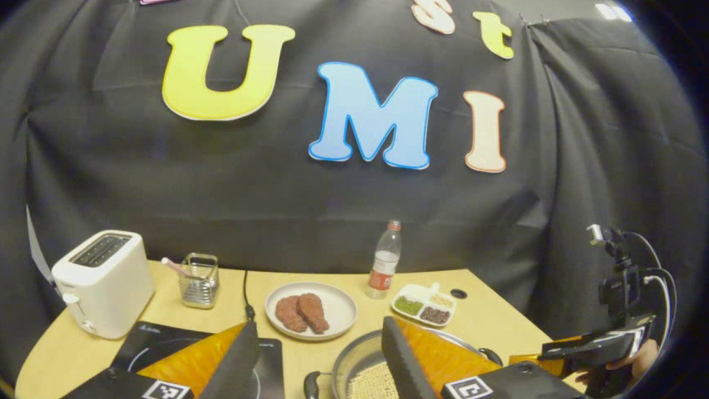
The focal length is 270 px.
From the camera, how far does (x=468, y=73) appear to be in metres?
0.73

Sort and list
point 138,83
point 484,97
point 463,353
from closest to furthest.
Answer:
1. point 463,353
2. point 138,83
3. point 484,97

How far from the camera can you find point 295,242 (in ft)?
2.39

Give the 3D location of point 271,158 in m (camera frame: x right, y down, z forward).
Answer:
(-0.208, -0.120, 0.637)

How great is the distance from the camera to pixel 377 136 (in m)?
0.69

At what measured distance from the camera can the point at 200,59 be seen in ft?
1.66

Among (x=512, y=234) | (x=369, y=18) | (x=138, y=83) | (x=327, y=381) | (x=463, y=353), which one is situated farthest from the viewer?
(x=512, y=234)

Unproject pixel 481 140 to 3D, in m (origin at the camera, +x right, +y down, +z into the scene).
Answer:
(0.425, -0.220, 0.782)

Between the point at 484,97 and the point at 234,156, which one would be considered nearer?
the point at 234,156

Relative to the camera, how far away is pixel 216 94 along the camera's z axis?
0.55 m

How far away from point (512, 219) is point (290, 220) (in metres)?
0.83

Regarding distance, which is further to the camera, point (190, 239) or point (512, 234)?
point (512, 234)

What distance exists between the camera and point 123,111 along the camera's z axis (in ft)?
1.52

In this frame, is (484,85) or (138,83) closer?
(138,83)

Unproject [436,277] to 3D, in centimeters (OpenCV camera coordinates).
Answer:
(27.7, 28.4, 81.0)

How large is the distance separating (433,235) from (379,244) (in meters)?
0.26

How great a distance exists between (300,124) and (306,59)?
0.21 metres

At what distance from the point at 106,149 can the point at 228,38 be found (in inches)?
19.32

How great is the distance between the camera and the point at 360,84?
641mm

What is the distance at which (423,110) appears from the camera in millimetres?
703

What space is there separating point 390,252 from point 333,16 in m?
0.76

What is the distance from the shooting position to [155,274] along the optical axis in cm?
54.7

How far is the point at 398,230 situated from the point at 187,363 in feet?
1.96
